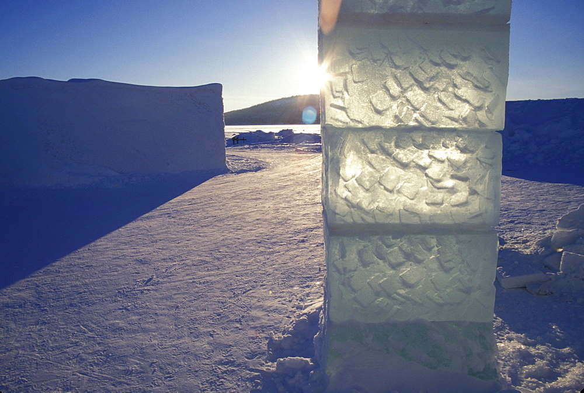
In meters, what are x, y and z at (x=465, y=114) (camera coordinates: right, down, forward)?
(0.74, -0.35, 1.35)

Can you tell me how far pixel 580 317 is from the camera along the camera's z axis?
1.98 meters

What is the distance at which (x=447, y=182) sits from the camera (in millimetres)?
1388

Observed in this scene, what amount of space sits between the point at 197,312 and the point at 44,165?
6.57 meters

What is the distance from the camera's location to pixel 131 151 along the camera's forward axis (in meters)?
7.34

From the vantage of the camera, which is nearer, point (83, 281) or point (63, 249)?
point (83, 281)

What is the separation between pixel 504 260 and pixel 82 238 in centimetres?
450

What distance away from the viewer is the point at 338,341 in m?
1.48

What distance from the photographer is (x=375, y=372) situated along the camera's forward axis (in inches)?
58.6

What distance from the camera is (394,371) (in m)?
1.49

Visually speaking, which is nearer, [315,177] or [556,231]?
[556,231]

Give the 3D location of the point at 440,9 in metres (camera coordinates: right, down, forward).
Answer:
(0.61, -0.76, 1.28)

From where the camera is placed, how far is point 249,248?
130 inches

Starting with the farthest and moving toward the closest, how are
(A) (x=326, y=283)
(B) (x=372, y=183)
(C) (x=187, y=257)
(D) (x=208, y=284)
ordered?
(C) (x=187, y=257), (D) (x=208, y=284), (A) (x=326, y=283), (B) (x=372, y=183)

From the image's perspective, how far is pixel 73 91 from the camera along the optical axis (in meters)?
6.82

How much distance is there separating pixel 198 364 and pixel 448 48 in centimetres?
198

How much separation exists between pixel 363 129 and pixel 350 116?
0.08 metres

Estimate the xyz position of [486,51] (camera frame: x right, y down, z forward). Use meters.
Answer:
(0.82, -0.61, 1.32)

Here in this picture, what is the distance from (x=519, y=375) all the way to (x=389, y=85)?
1.52m

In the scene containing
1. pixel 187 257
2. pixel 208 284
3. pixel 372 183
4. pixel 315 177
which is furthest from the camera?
pixel 315 177

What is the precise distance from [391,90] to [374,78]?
0.28 ft

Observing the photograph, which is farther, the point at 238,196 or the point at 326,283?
the point at 238,196

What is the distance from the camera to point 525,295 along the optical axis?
2.29 meters
